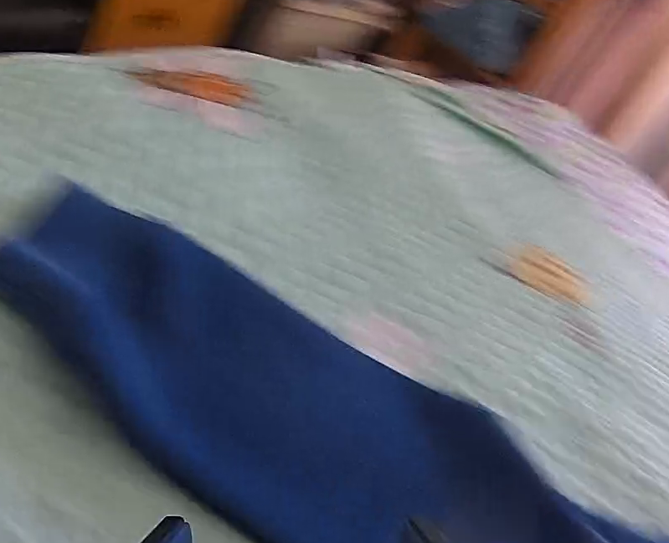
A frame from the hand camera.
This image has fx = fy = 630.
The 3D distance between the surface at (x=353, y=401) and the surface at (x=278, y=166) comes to 19 cm.
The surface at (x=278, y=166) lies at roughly 38 cm from the camera.
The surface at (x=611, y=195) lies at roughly 89 cm from the camera.
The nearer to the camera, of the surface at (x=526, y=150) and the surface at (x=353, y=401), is the surface at (x=353, y=401).
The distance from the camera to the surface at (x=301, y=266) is 32 cm.
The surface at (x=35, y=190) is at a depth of 26 cm.
